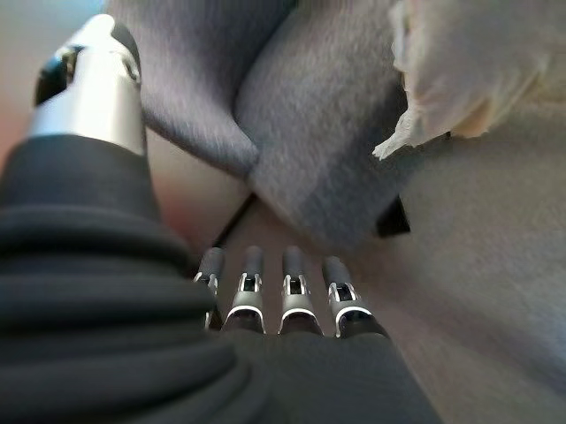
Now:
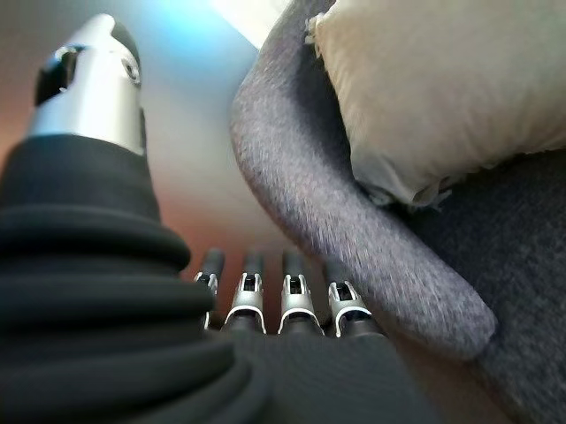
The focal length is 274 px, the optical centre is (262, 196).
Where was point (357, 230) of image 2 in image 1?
[179, 109]
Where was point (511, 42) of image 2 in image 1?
out of view
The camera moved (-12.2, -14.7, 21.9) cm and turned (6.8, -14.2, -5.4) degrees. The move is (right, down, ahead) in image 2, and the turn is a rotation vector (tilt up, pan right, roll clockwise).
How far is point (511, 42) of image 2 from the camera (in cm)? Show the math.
In image 1: out of view, so can't triangulate
Depth ≈ 33.2 cm
